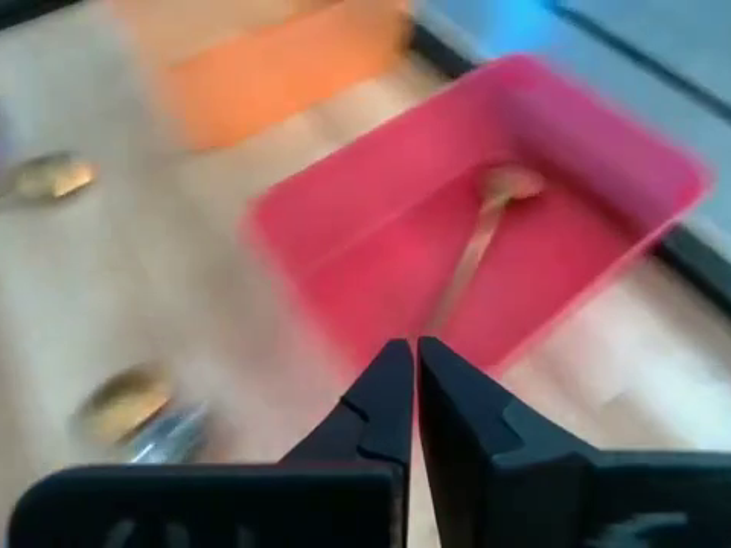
<question>Please tell me the depth of the gold spoon near (478, 244) as seen from the camera. Report lengths in metres. Round it.</question>
<answer>0.28</answer>
<question>Report the depth difference of pixel (553, 50) with respect to pixel (588, 492). Report lengths in metres. Round it.</question>
<answer>1.55</answer>
<question>Report the depth value at pixel (517, 376). Report lengths in metres. Round it.</question>
<answer>0.25</answer>
<question>Based on this photo, what's the distance between pixel (553, 50) and the gold spoon near (478, 244)? Report lengths in metres. Round it.</question>
<answer>1.58</answer>
<question>Which object has the greater depth, pixel (395, 178) or pixel (230, 175)?</question>
<answer>pixel (230, 175)</answer>
<question>In this picture, how far from the camera is pixel (538, 175)? Report lengths in metres. Round it.</question>
<answer>0.30</answer>
